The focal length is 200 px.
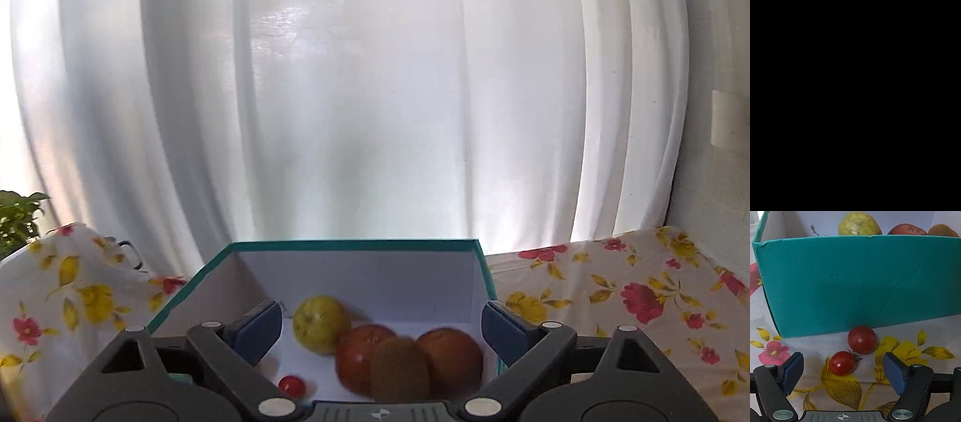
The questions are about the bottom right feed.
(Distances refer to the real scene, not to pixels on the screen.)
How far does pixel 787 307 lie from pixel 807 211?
0.21 m

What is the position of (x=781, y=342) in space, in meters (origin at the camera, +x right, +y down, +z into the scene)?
(-0.072, 0.026, 0.188)

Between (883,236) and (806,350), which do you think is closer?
(883,236)

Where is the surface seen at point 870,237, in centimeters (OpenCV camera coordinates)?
(1.0, -5.2, 12.8)

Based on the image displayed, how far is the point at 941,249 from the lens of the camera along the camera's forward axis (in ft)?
0.49

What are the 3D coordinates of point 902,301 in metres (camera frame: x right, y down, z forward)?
(0.046, -0.014, 0.190)

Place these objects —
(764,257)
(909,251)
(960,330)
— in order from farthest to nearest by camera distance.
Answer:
(960,330), (909,251), (764,257)

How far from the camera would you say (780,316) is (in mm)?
171

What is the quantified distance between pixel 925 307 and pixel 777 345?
158mm

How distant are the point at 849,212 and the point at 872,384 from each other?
0.900 ft

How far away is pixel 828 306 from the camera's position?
17.3 centimetres

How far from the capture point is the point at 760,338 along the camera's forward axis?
7.39 inches

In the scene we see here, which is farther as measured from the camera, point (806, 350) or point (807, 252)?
point (806, 350)

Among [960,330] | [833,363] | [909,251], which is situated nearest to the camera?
[909,251]

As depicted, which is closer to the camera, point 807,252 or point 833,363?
point 807,252

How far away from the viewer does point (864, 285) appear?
0.532 ft

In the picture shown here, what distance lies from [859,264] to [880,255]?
0.02m

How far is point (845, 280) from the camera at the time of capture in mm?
153

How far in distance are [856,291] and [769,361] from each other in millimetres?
103

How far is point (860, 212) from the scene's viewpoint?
28.2 centimetres

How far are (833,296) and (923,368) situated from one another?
0.312 feet

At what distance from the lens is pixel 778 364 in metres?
0.17

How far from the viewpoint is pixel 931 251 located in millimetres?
149
